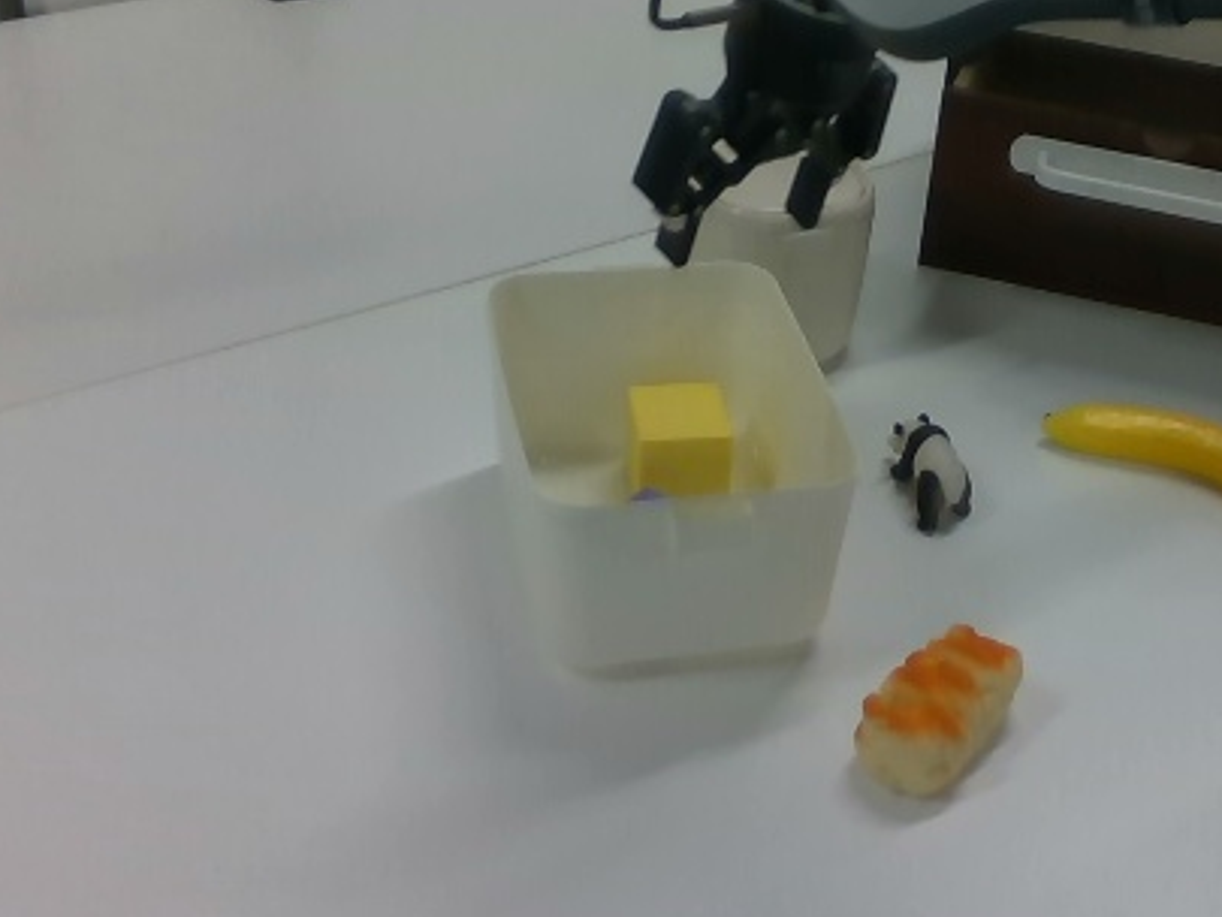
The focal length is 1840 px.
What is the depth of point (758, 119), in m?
0.91
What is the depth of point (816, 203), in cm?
100.1
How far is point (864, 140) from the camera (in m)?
0.98
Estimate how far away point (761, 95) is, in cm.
89.9
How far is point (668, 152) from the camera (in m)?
0.90
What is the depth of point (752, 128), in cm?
91.2
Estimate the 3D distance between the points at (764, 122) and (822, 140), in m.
0.04
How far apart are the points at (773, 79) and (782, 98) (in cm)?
1.0
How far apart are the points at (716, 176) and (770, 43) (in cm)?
8.1
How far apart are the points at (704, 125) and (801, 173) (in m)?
0.13
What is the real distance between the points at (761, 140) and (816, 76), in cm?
5.2
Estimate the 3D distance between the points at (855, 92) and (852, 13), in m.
0.18
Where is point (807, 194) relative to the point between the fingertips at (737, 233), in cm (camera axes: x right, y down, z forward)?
3.7, -2.2, 1.4
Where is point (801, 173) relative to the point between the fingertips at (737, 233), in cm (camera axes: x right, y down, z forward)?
3.4, -3.4, 1.3
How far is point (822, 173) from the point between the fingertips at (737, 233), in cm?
5.6
